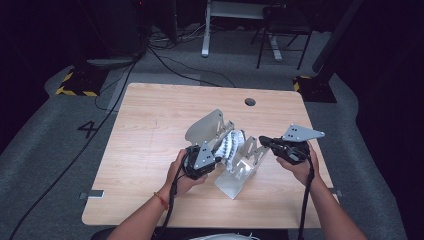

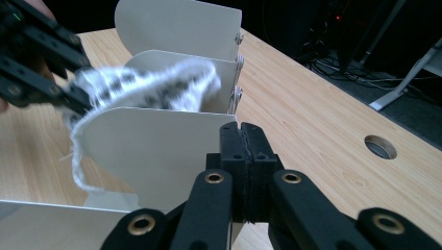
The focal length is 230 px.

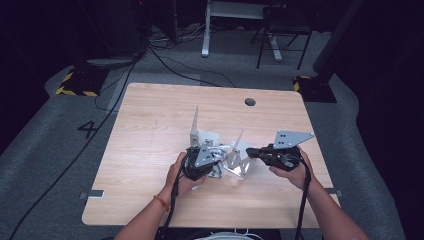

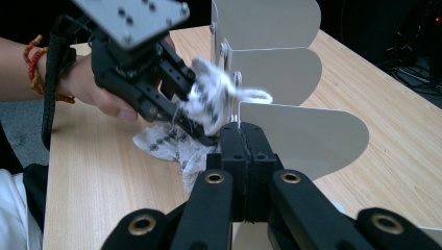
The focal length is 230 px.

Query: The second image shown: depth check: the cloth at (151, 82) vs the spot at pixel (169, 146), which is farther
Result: the cloth at (151, 82)
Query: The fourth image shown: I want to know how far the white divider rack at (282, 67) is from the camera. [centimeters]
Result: 17.6 centimeters
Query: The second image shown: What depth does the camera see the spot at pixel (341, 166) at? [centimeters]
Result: 31.9 centimeters
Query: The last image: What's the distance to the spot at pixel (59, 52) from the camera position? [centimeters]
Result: 21.6 centimeters
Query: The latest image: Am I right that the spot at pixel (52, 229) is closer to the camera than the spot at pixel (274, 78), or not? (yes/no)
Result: no
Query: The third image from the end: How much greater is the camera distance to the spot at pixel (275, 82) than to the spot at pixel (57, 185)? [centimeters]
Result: 19.5 centimeters
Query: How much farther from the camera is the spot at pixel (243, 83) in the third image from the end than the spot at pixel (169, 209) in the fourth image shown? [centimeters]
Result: 18.1 centimeters
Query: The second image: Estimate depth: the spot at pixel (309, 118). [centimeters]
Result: 38.1 centimeters
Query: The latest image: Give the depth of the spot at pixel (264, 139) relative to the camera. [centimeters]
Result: 9.2 centimeters
